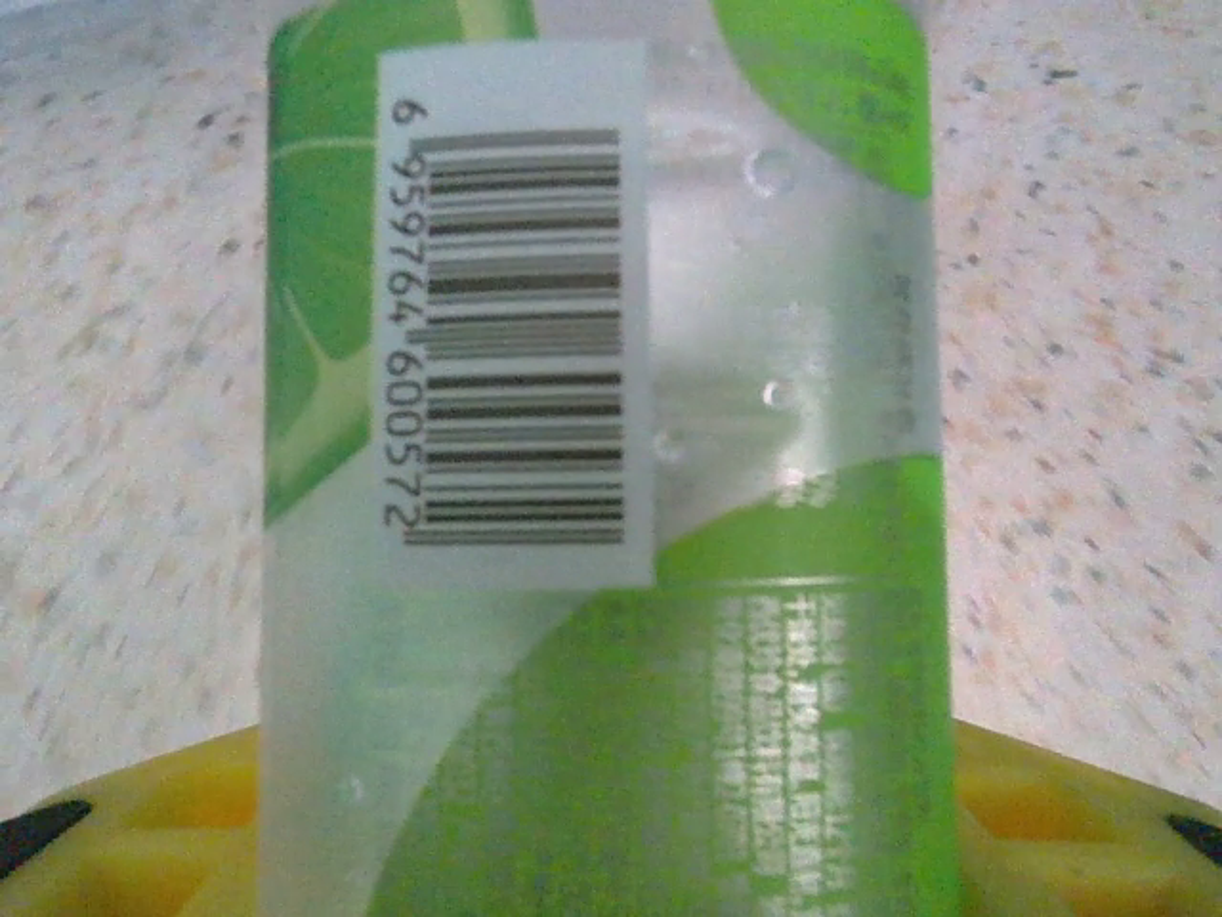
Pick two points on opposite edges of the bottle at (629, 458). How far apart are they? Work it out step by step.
Real size ≈ 4.6 cm
Endpoints: (266, 458), (938, 458)
Size in pixels = 938 − 266 = 672 px
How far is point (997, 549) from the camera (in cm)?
12.1
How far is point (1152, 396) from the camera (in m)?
0.124
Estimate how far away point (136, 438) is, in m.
0.113
